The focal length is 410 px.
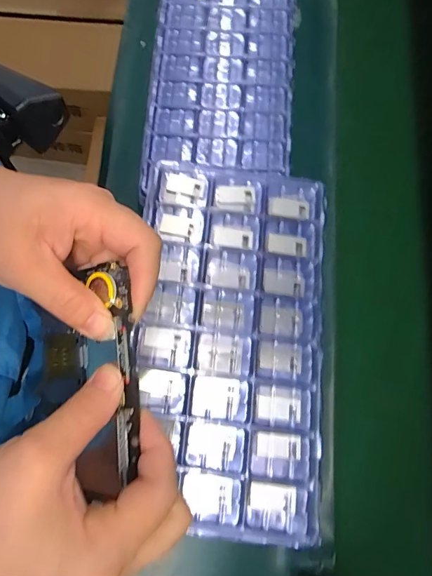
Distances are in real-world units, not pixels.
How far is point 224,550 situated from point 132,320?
0.448 meters

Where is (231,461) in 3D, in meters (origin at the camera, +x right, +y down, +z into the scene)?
(0.011, 0.174, 0.412)

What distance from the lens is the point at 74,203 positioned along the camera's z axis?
0.626 ft

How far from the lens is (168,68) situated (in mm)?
638

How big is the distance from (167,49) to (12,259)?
1.899ft

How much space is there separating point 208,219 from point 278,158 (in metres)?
0.185

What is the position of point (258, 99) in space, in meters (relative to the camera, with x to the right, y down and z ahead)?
(0.057, -0.284, 0.640)

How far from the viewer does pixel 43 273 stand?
19.0 cm

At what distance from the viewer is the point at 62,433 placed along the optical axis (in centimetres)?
17.2

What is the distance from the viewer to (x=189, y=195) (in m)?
0.493

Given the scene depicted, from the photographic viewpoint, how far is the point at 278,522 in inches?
15.82

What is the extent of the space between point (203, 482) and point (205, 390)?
8.8 centimetres

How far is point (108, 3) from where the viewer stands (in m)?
1.118

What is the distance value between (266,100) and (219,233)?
0.276m

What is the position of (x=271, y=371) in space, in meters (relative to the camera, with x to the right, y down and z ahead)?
(0.054, 0.090, 0.445)

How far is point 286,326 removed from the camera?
466 mm

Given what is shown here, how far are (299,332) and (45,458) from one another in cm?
34.3

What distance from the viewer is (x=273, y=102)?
0.636 metres

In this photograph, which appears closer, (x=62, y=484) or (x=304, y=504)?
(x=62, y=484)
